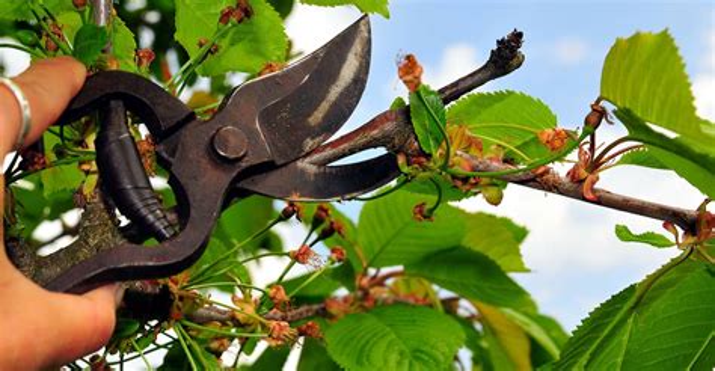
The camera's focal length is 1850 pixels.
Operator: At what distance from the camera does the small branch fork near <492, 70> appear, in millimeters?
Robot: 870 mm
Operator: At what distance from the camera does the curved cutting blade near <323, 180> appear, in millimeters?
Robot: 925 mm
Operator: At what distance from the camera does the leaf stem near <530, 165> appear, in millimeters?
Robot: 889 mm
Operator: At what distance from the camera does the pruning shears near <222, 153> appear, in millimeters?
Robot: 912 mm
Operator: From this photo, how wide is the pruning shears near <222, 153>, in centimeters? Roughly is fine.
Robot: 8 cm
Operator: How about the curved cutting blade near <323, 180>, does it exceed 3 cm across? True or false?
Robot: false
